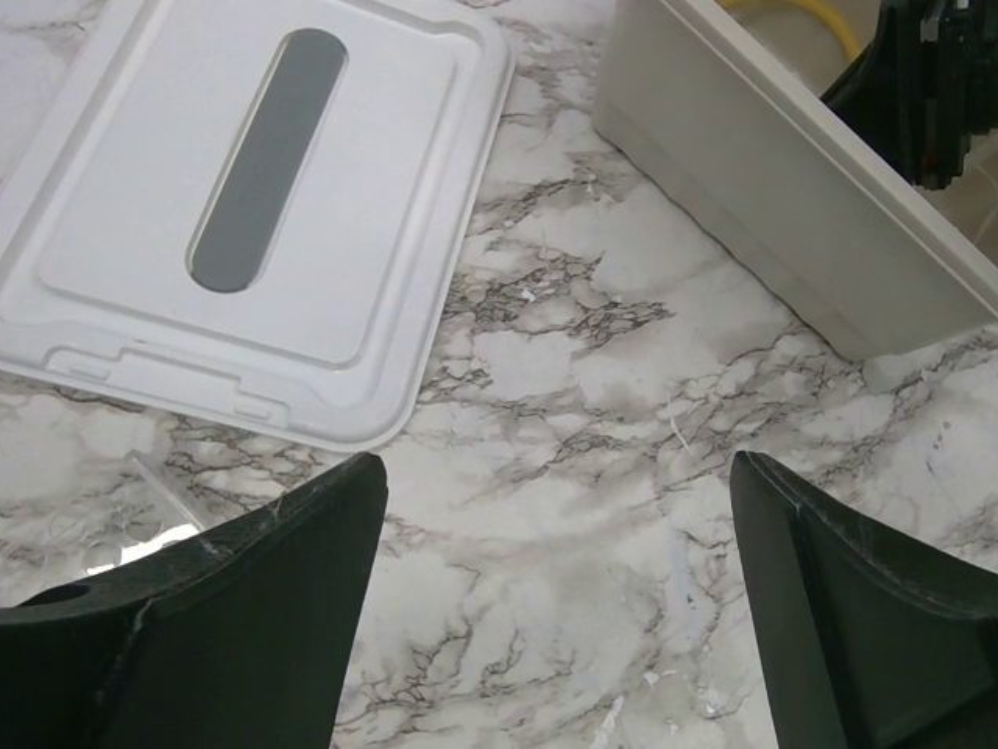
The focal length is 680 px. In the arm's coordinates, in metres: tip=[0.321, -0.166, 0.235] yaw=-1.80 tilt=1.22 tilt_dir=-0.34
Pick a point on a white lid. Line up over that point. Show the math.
White lid: at (278, 128)
Going straight down, the gripper lands at: (457, 551)
Error right in the picture ≈ -0.113 m
Error up in the picture ≈ 0.220 m
Picture right, in the arm's axes = (cos(yaw), sin(yaw)) = (cos(-1.80), sin(-1.80)) = (-0.227, -0.974)
Picture up, in the arm's axes = (-sin(yaw), cos(yaw)) = (0.974, -0.227)
Move = error right × picture right + error up × picture up = -0.113 × (-0.227, -0.974) + 0.220 × (0.974, -0.227) = (0.240, 0.060) m
Target = tip + move = (0.321, -0.166) + (0.240, 0.060) = (0.561, -0.106) m
Distance to move = √(0.240² + 0.060²) = 0.247 m
Already lined up (within 0.02 m)? 0.247 ≥ 0.02, so no
